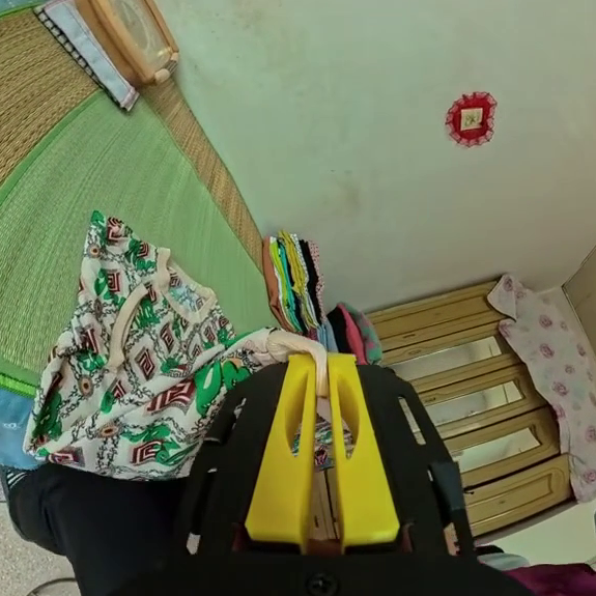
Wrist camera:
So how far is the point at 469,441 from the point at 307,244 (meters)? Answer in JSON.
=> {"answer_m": 2.01}
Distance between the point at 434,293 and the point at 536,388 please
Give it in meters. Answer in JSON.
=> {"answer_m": 1.32}
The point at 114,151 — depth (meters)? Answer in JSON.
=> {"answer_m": 0.61}
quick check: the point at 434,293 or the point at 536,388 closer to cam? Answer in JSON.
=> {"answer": "point at 536,388"}
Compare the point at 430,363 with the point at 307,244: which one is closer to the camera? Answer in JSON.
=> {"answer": "point at 307,244"}
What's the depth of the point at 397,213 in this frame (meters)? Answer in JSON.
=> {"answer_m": 1.85}
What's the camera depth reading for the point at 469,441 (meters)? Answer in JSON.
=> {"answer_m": 1.93}
